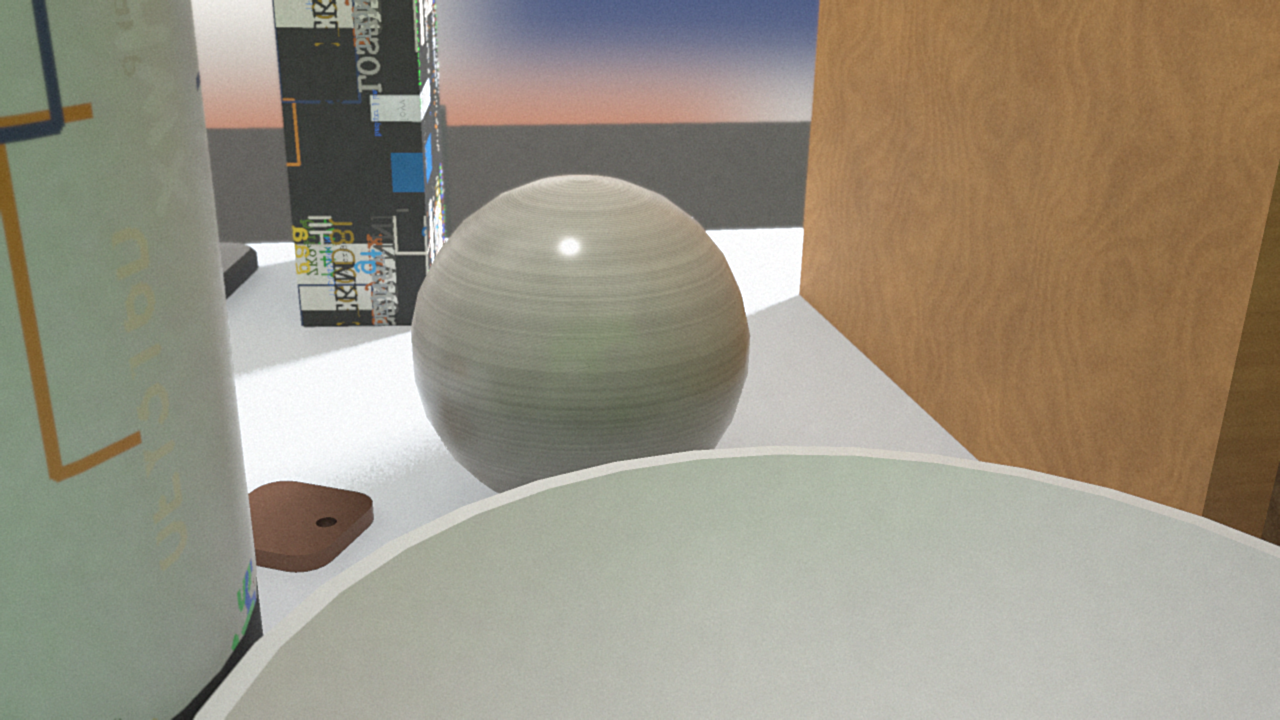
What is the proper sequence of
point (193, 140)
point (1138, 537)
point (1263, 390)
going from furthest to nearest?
point (1263, 390)
point (1138, 537)
point (193, 140)

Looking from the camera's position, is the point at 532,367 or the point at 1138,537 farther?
the point at 532,367

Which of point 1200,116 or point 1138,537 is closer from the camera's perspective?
point 1138,537

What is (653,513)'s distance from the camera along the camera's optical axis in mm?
170

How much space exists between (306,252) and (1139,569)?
241 millimetres

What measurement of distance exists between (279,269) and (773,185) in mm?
3398

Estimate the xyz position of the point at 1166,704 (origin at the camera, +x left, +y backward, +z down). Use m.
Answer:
(-0.069, -0.153, 0.045)

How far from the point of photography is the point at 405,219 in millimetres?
328

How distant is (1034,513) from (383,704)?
9.4 centimetres

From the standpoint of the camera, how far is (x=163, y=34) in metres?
0.103

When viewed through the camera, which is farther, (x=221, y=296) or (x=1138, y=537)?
(x=1138, y=537)

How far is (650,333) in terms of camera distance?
0.663ft

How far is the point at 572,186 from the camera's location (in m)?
0.216

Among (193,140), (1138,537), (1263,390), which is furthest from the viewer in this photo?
(1263,390)

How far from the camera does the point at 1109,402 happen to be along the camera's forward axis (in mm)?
213

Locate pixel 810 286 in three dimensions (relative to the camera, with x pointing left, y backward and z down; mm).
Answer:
(-53, -364, -23)

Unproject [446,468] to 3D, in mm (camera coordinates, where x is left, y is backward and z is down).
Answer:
(42, -255, 24)

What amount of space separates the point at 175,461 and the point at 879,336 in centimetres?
23.1

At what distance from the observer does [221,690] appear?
121 millimetres

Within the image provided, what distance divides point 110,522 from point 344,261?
0.768ft

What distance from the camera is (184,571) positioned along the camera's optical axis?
11.3cm

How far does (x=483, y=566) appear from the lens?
0.510 ft

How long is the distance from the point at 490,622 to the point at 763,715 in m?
0.041
